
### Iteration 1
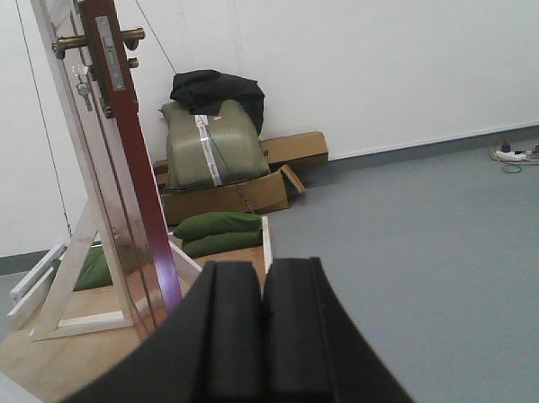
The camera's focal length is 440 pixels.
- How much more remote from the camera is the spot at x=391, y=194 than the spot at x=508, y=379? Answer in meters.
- Estimated 1.40 meters.
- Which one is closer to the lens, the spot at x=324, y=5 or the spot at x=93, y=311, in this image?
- the spot at x=93, y=311
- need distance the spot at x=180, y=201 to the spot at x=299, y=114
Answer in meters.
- Close to 1.04 meters.
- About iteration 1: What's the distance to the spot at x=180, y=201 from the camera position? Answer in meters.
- Estimated at 2.66 meters.
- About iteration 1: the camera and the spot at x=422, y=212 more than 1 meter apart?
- yes

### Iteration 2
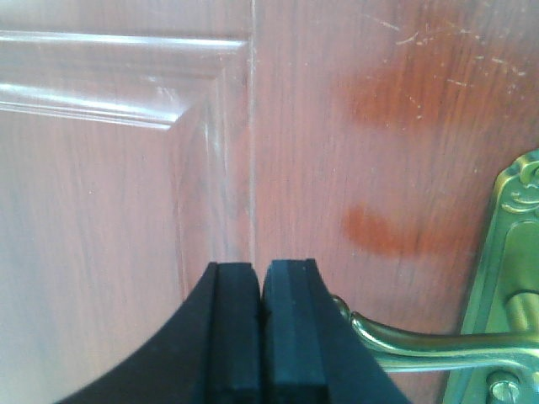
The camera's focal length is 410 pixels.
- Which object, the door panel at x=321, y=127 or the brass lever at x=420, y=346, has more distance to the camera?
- The door panel is the farther one.
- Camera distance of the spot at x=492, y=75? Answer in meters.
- I'd say 0.17 meters.
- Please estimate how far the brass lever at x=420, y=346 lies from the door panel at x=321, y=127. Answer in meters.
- Looks like 0.10 meters.
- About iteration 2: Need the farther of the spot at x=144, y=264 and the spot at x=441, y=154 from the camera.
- The spot at x=144, y=264 is the more distant one.
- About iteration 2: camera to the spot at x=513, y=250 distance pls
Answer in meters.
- Estimated at 0.19 meters.
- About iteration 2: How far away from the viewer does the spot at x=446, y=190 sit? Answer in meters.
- Looks like 0.19 meters.
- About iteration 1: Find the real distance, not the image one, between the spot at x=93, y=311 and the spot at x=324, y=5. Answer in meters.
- Roughly 2.24 meters.
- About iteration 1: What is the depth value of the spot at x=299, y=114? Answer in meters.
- Looks like 3.07 meters.
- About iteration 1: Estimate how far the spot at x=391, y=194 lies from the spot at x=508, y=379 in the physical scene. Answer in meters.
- approx 1.51 meters
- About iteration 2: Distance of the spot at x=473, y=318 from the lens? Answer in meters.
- Roughly 0.22 meters.
